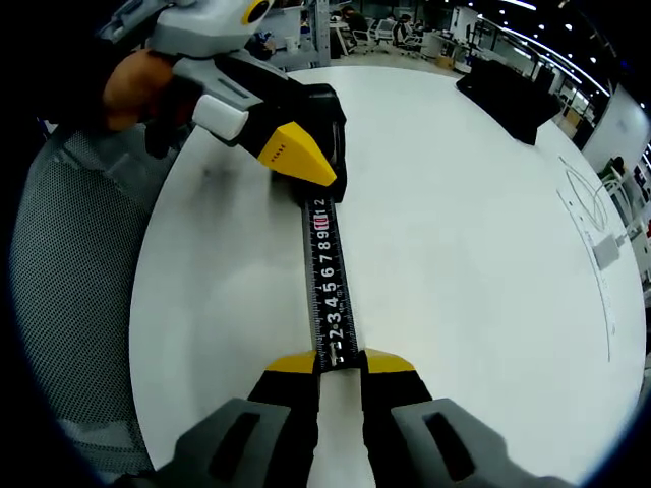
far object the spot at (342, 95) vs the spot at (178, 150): the spot at (342, 95)
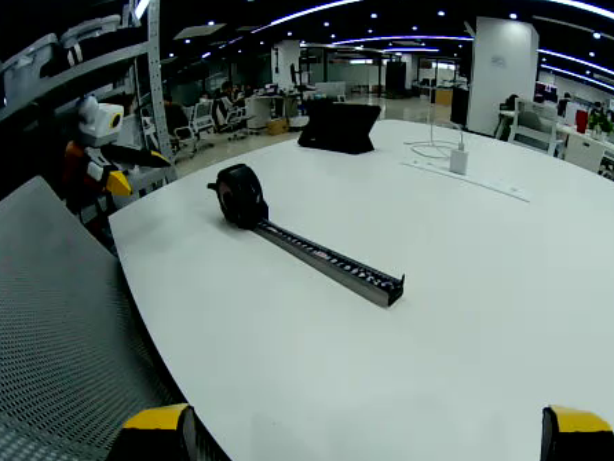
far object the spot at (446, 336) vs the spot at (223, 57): the spot at (223, 57)
